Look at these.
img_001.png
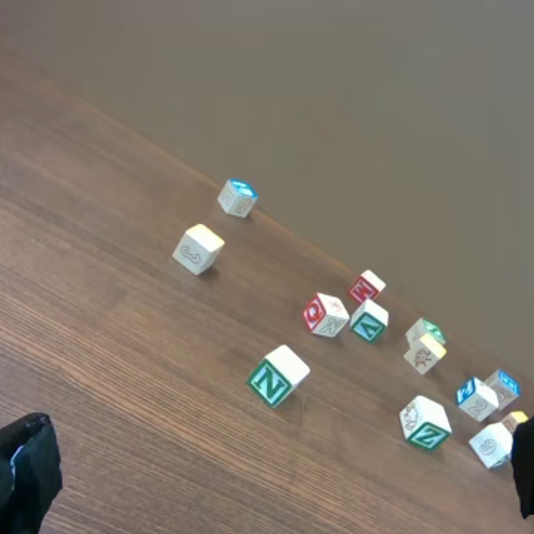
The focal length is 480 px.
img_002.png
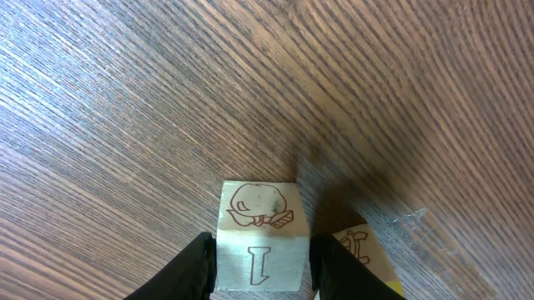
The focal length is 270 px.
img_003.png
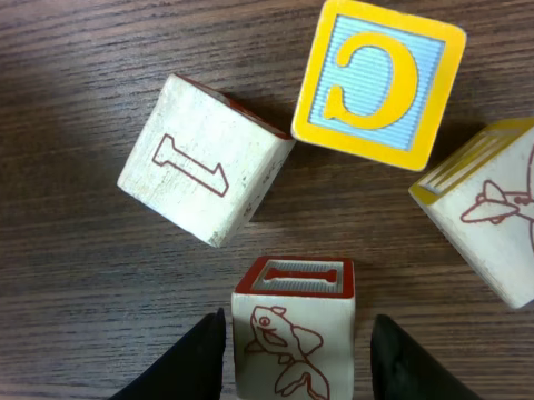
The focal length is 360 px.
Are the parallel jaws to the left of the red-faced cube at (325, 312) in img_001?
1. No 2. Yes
2
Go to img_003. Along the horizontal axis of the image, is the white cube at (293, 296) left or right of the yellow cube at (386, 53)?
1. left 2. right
1
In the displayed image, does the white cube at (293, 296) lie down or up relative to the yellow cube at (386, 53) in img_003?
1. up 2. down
2
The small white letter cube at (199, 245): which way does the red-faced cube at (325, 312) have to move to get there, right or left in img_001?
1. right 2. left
2
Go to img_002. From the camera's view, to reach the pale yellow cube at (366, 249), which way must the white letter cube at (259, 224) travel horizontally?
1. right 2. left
1
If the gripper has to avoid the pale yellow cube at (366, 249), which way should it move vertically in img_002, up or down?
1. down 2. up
2
